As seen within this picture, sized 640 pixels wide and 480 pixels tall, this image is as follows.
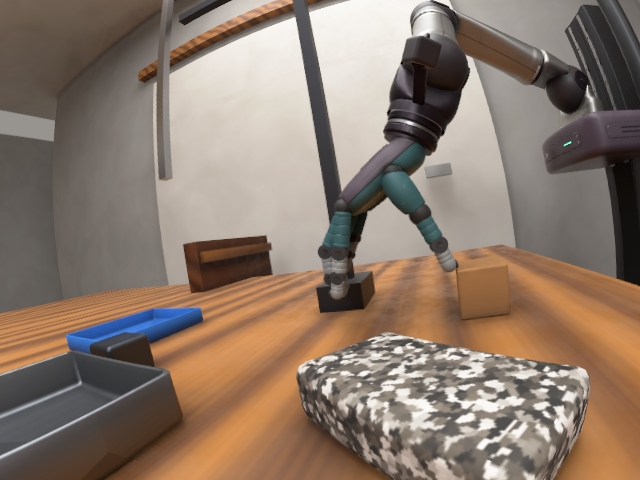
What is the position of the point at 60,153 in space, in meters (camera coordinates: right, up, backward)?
(-2.410, 0.803, -2.134)

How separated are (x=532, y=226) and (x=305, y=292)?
1058 mm

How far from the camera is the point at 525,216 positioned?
1.11 metres

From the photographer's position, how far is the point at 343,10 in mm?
1238

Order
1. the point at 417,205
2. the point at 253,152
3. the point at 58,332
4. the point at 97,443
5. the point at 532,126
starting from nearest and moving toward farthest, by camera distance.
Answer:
the point at 97,443 < the point at 417,205 < the point at 58,332 < the point at 532,126 < the point at 253,152

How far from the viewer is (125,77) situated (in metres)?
1.79

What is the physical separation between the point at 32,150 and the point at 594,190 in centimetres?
533.4

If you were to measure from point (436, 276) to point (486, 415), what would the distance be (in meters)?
0.47

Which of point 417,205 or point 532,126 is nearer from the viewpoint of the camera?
point 417,205

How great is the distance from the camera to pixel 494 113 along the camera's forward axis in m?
1.12

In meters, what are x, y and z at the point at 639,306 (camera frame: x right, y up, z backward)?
(0.271, -0.056, -0.162)

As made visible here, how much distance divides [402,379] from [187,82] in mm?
1890

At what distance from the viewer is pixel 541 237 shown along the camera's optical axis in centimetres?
108.9

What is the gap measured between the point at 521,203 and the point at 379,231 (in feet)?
2.04

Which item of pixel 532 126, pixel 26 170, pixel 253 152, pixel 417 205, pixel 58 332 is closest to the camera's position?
pixel 417 205

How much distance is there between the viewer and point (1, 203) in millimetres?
2323

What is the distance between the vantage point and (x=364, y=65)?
1231mm

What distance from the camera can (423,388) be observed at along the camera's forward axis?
0.11 meters

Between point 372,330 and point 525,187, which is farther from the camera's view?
point 525,187

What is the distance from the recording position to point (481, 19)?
108.4cm

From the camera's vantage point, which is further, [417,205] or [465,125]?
[465,125]

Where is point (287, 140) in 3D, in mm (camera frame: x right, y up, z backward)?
(-147, 449, -1362)

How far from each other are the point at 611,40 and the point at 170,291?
1.43 meters
